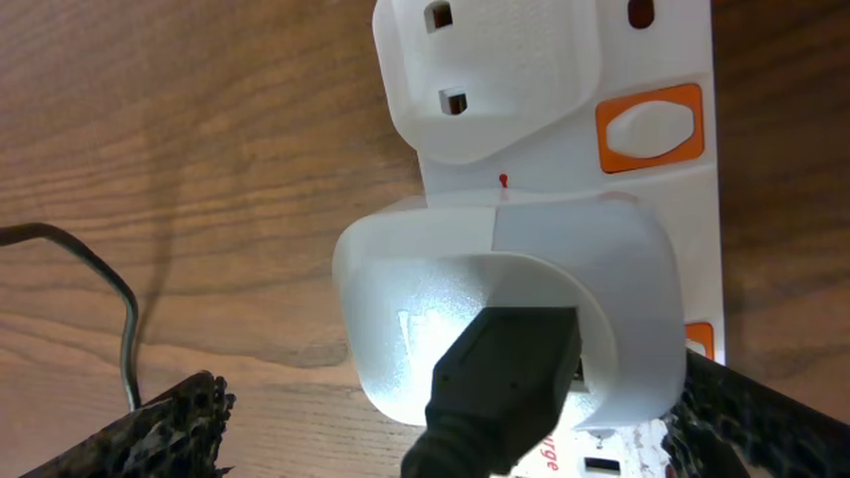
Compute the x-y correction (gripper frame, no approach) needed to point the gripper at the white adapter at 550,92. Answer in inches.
Right 1.1 in, up 2.4 in
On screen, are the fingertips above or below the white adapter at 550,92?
Below
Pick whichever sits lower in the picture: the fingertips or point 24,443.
Point 24,443
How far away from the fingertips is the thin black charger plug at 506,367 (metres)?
About 0.045 m
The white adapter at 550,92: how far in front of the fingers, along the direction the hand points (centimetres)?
About 2.2 cm
